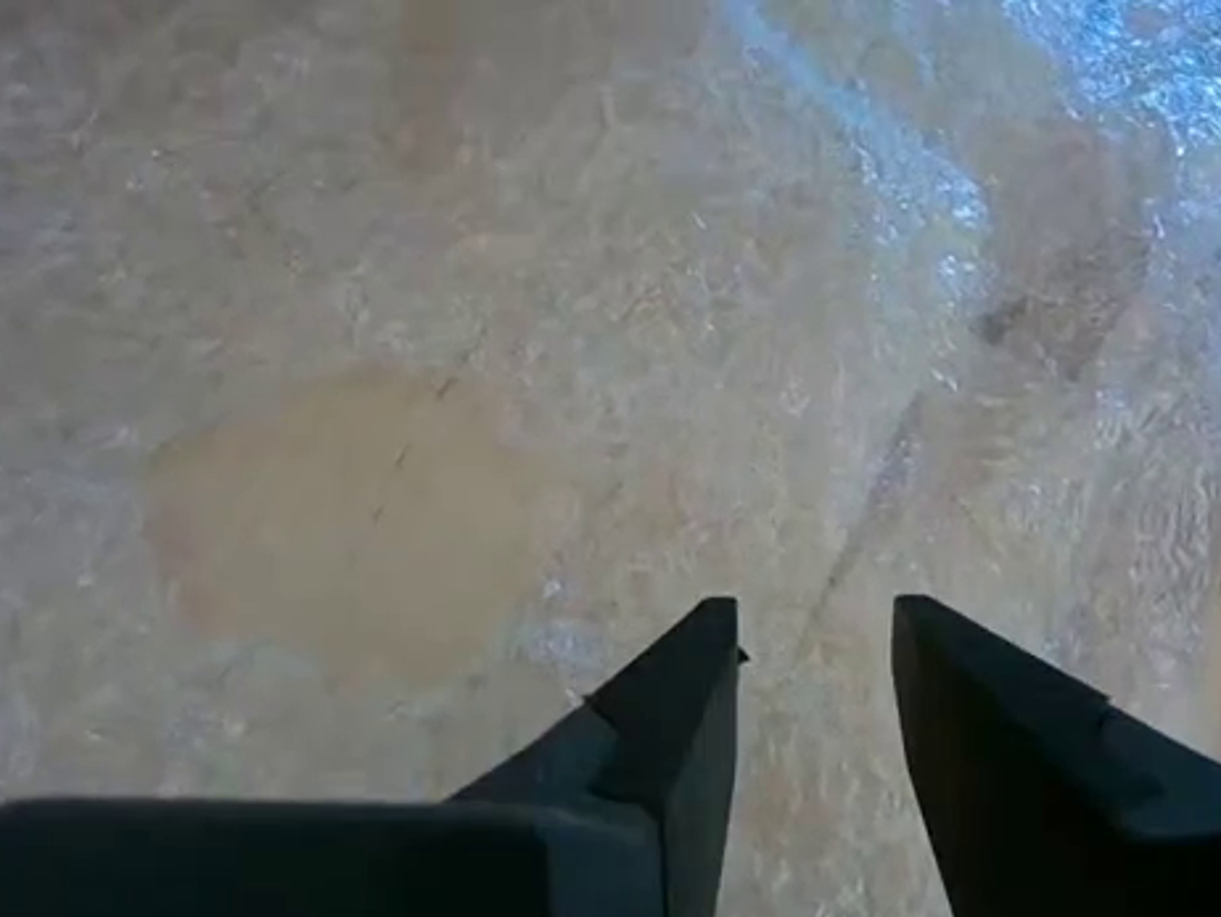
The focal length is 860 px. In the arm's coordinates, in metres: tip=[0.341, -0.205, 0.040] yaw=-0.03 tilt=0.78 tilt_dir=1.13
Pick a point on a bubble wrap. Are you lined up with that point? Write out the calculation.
Bubble wrap: pixel (852, 265)
Where the gripper would land, going straight down: (685, 671)
Error right in the picture ≈ 0.034 m
Error up in the picture ≈ 0.084 m
Picture right, in the arm's axes = (cos(yaw), sin(yaw)) = (cos(-0.03), sin(-0.03)) = (1.000, -0.030)
Picture up, in the arm's axes = (-sin(yaw), cos(yaw)) = (0.030, 1.000)
Move = error right · picture right + error up · picture up = 0.034 · (1.000, -0.030) + 0.084 · (0.030, 1.000) = (0.037, 0.083) m
New position = tip + move = (0.341, -0.205) + (0.037, 0.083) = (0.378, -0.122) m
Distance to move = √(0.037² + 0.083²) = 0.091 m
Lined up (within 0.02 m)? 0.091 ≥ 0.02, so no
